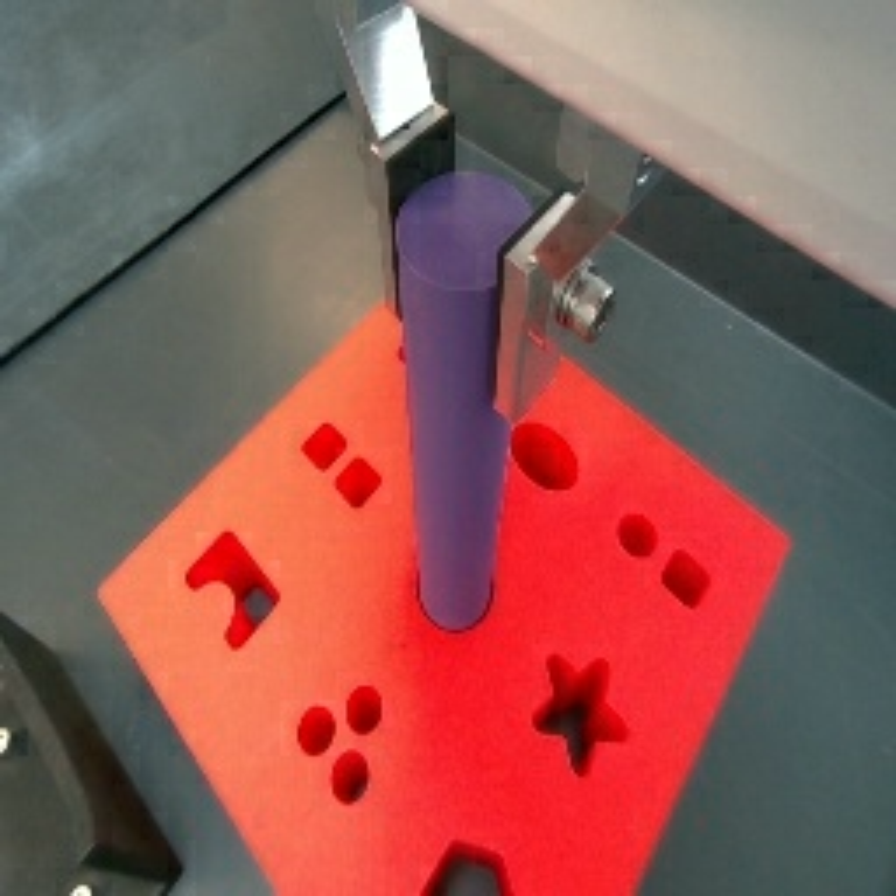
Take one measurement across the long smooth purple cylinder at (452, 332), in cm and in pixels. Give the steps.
Actual span ≈ 14.1 cm
Edge pixels: (428, 612), (466, 173)
Apparent span = √((466 - 428)² + (612 - 173)²) = 441 px
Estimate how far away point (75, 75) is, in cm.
39.3
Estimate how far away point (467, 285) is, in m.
0.118
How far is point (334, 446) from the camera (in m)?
0.292
